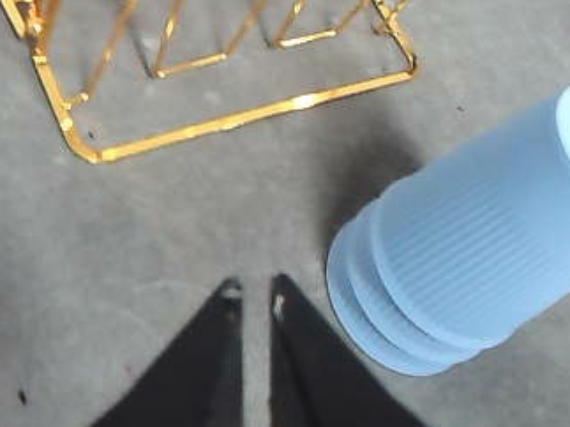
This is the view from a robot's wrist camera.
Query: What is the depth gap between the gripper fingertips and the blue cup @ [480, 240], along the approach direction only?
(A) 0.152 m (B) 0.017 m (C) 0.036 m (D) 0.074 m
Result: A
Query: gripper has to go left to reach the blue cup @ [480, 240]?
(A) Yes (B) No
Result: B
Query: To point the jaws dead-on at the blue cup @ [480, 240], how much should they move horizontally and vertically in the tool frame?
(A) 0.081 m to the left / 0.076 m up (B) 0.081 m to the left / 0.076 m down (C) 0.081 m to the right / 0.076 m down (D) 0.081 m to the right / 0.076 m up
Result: C
